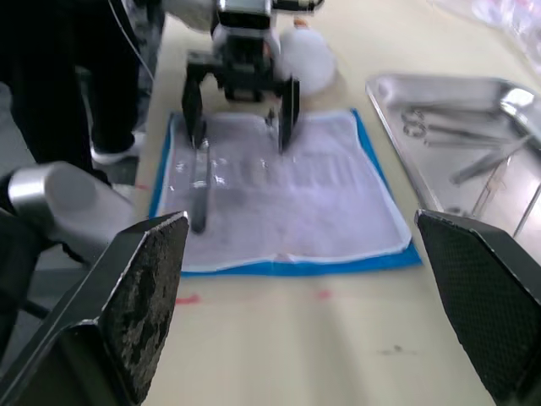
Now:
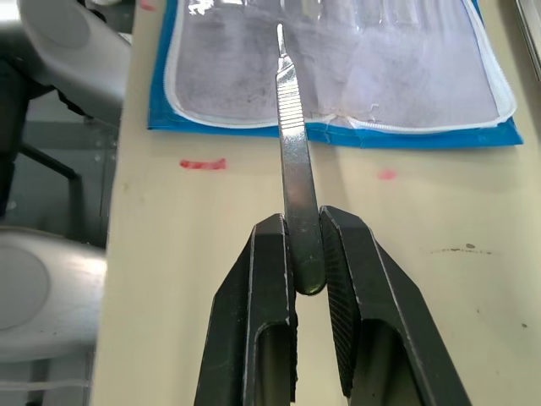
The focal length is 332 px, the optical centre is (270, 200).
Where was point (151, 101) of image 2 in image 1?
hidden
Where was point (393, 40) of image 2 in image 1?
[319, 194]
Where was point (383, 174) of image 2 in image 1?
[321, 294]
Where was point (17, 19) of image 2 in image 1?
[41, 192]
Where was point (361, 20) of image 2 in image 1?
[295, 182]
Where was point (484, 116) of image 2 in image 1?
[390, 242]
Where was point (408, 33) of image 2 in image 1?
[329, 188]
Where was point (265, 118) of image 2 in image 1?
[226, 261]
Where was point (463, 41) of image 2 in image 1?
[370, 190]
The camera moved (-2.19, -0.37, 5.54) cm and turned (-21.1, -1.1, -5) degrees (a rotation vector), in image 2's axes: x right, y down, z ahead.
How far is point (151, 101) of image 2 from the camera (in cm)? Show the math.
In image 1: hidden, so can't triangulate
Depth ≈ 15.7 cm
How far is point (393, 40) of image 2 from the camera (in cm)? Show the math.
In image 1: (319, 194)
Lens distortion: small
Without the rotation = (319, 194) rotated by (21.1, 1.1, 5) degrees = (336, 70)
Parallax in x = 336 - 393 = -57 px
Pixels from centre = 336 - 270 = 66 px
Depth = (focal length · move right - pixels from centre · move ahead) / parallax = (332 · (-2.19) - 66 · 5.54) / (-57) = (-727.08 - 365.64) / (-57) = -1092.72 / (-57) = 19.2 cm
